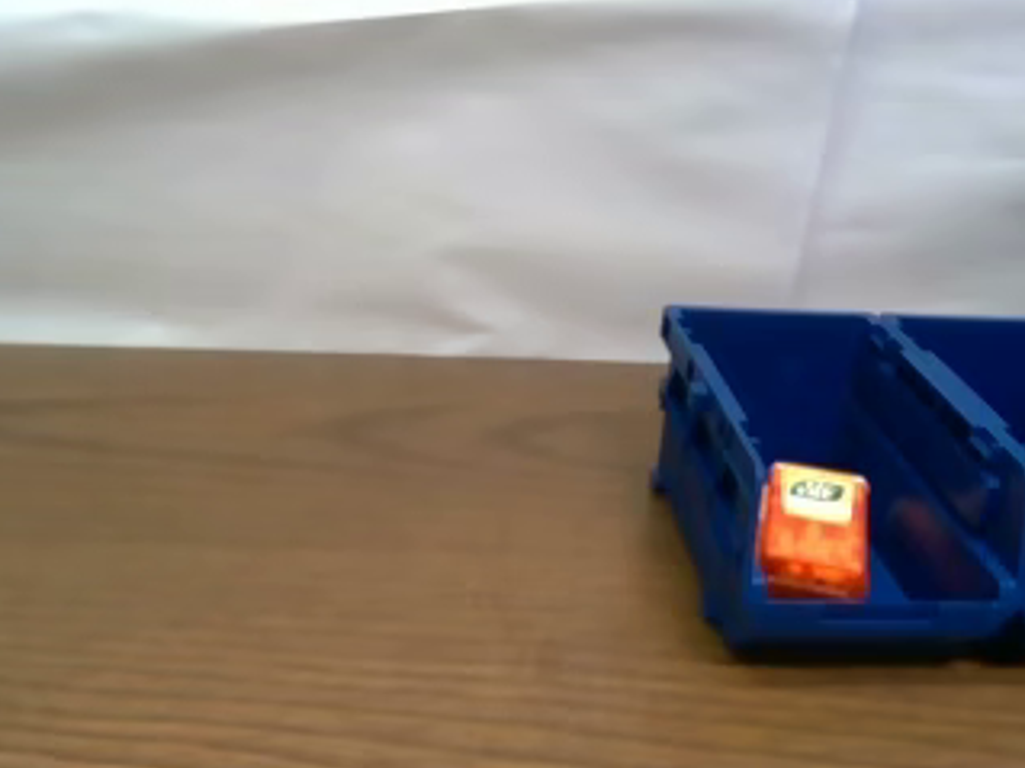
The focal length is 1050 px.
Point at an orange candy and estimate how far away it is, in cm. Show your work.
Location: (811, 512)
Opposite edges: (760, 529), (866, 533)
Size in pixels = √((866 − 760)² + (533 − 529)²) = 106 px
True size ≈ 3.9 cm
Distance from the camera = focal length × true size / size in pixels = 1050 × 3.9 / 106 = 38.6 cm
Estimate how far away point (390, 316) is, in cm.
60.7
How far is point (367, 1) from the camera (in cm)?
51.9
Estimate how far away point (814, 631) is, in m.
0.368
